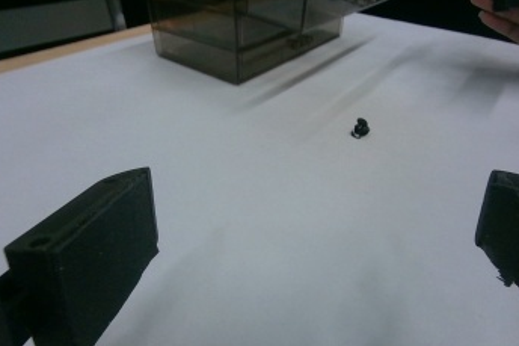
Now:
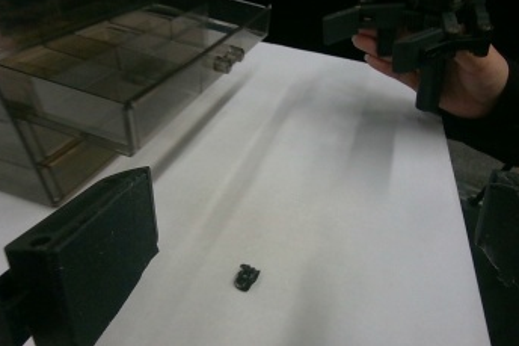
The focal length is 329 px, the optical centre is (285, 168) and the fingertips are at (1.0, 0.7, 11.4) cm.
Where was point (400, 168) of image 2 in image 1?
[504, 105]
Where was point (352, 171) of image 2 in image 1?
[456, 100]
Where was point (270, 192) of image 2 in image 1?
[383, 99]
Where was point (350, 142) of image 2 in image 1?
[459, 85]
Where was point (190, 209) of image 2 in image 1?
[321, 98]
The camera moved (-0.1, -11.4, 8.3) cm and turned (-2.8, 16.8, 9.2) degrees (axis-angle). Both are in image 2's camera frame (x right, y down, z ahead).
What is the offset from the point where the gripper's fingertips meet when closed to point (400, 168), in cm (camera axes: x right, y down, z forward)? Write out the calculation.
Match in image 1: (504, 105)
Lens distortion: small
With the camera's turn undone = (504, 105) rotated by (2.8, -16.8, -9.2) degrees = (375, 74)
Disparity in y = 74 - 168 = -94 px
Pixels from centre = 74 - 168 = -94 px
Depth = (focal length * move down - pixels from centre * move ahead) / disparity = (329 * (-11.4) - (-94) * 8.3) / (-94) = (-3750.6 - (-780.2)) / (-94) = -2970.4 / (-94) = 31.6 cm
Right of the camera = (x - centre x) * depth / focal length = (400 - 285) * 31.6 / 329 = 11.0 cm
Down from the camera = (y - centre y) * depth / focal length = (168 - 168) * 31.6 / 329 = 0.0 cm
Offset = (right, down, depth) - fingertips = (11.0, 0.0, 31.6) - (1.0, 0.7, 11.4) = (10.0, -0.7, 20.2) cm
If I closed now, would that point be between the fingertips? no
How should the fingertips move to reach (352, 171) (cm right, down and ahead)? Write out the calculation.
Match in image 1: (456, 100)
Lens distortion: small
With the camera's turn undone = (456, 100) rotated by (2.8, -16.8, -9.2) degrees = (336, 73)
Disparity in y = 73 - 171 = -98 px
Pixels from centre = 73 - 168 = -95 px
Depth = (focal length * move down - pixels from centre * move ahead) / disparity = (329 * (-11.4) - (-95) * 8.3) / (-98) = (-3750.6 - (-788.5)) / (-98) = -2962.1 / (-98) = 30.2 cm
Right of the camera = (x - centre x) * depth / focal length = (352 - 285) * 30.2 / 329 = 6.2 cm
Down from the camera = (y - centre y) * depth / focal length = (171 - 168) * 30.2 / 329 = 0.3 cm
Offset = (right, down, depth) - fingertips = (6.2, 0.3, 30.2) - (1.0, 0.7, 11.4) = (5.2, -0.4, 18.8) cm
If I closed now, would that point be between the fingertips? no
